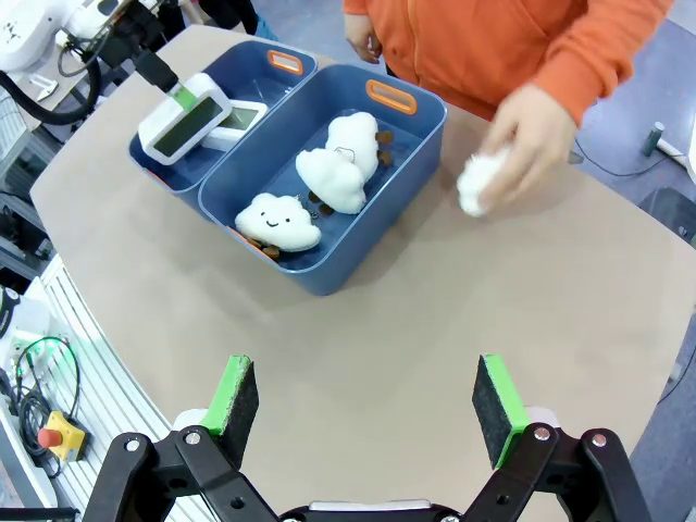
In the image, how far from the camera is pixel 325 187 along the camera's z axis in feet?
1.542

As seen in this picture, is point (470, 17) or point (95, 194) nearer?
point (470, 17)

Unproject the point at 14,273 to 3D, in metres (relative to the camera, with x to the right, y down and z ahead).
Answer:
(-1.831, 0.028, 1.599)

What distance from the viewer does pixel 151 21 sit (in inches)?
15.26

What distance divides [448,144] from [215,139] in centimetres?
34.2

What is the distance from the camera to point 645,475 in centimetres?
92.4

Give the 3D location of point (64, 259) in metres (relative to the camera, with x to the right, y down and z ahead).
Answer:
(-0.526, -0.017, 0.597)

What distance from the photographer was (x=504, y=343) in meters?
0.407

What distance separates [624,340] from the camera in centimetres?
37.4

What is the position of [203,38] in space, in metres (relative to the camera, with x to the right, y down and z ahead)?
(-0.345, -0.547, 0.783)

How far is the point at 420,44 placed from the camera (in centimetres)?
52.5

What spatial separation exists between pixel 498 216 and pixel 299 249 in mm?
248

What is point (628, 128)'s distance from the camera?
4.749 ft

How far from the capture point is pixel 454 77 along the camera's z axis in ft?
1.817

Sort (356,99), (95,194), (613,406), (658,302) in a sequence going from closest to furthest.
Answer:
(613,406) → (658,302) → (356,99) → (95,194)

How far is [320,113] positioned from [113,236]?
0.399 meters

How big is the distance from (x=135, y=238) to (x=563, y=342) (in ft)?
2.054

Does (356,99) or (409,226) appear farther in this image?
(356,99)

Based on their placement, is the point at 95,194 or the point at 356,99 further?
the point at 95,194

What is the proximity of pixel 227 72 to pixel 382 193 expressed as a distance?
15.91 inches

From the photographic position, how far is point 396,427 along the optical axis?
39.4 cm

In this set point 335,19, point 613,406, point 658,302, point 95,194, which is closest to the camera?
point 613,406

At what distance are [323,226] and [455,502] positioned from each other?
0.361 metres
